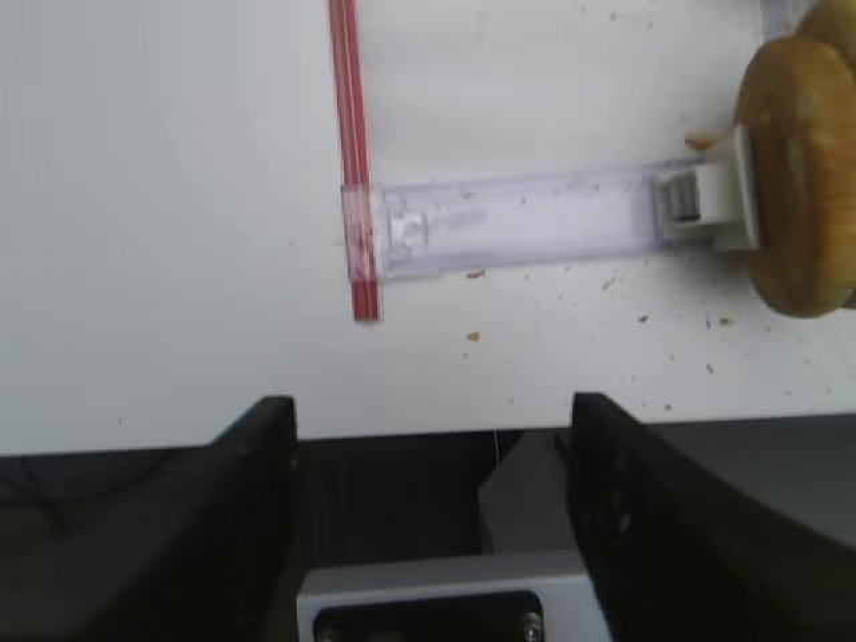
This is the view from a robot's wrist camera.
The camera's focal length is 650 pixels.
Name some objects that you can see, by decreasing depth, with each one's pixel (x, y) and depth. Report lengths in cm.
1. red stick: [355, 113]; 26.2 cm
2. brown round object: [797, 96]; 18.3 cm

